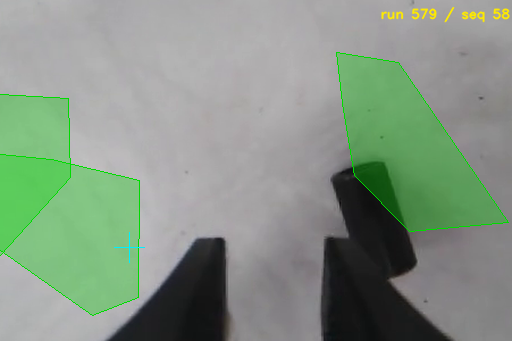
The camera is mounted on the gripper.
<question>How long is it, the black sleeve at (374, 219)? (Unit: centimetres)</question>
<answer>About 3.6cm.</answer>
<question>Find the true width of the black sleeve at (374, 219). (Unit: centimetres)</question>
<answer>About 1.8cm.</answer>
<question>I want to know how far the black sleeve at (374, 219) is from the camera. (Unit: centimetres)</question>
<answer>About 17.3cm.</answer>
